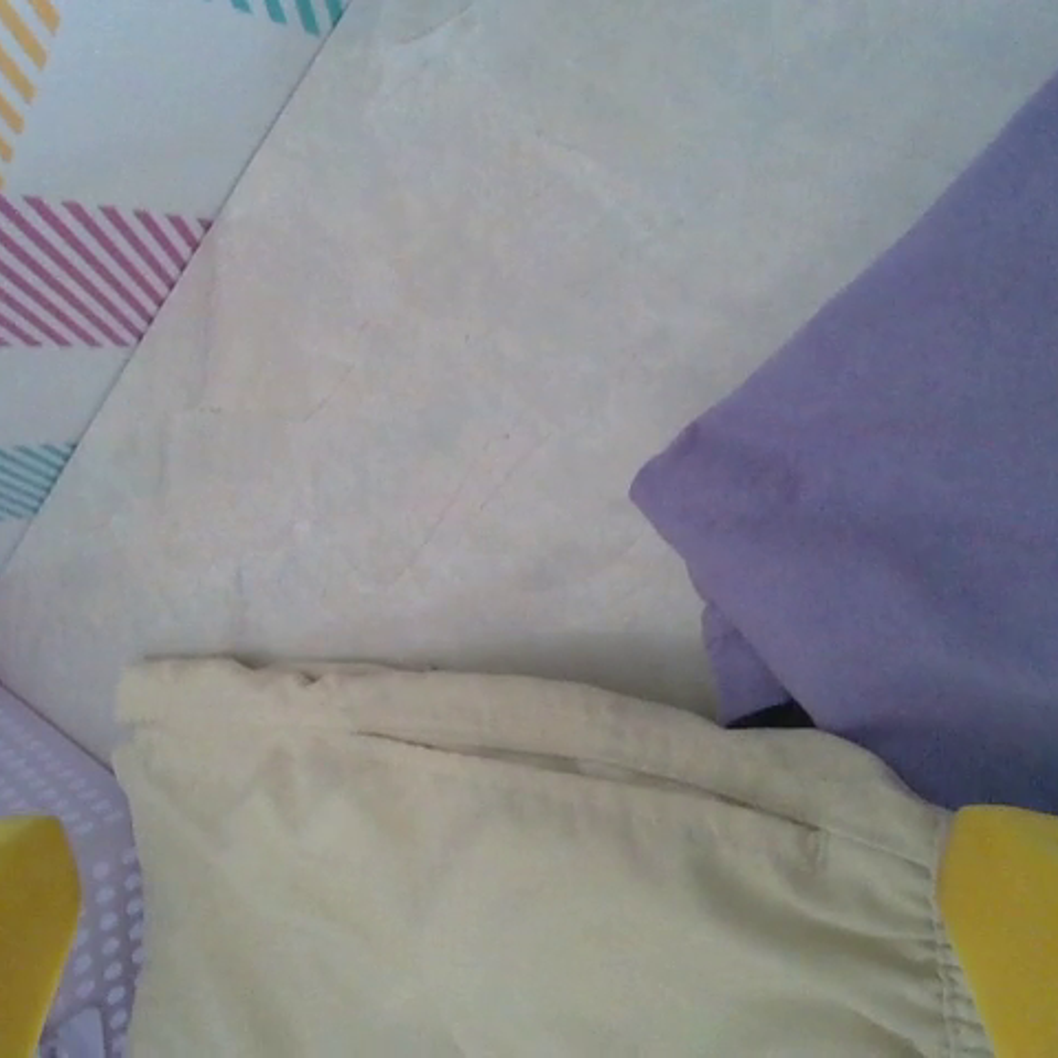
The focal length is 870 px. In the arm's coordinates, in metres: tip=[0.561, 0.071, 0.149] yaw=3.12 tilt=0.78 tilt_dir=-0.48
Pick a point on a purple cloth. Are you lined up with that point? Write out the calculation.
Purple cloth: pixel (933, 523)
Going straight down, the gripper lands at: (853, 648)
Error right in the image ≈ 0.012 m
Error up in the image ≈ 0.025 m
Image right, in the arm's axes = (cos(yaw), sin(yaw)) = (cos(3.12), sin(3.12)) = (-1.000, 0.022)
Image up, in the arm's axes = (-sin(yaw), cos(yaw)) = (-0.022, -1.000)
Move = error right × image right + error up × image up = 0.012 × (-1.000, 0.022) + 0.025 × (-0.022, -1.000) = (-0.013, -0.025) m
New position = tip + move = (0.561, 0.071) + (-0.013, -0.025) = (0.548, 0.046) m
Length of the move = √((-0.013)² + (-0.025)²) = 0.028 m
Lined up (within 0.02 m)? 0.028 ≥ 0.02, so no
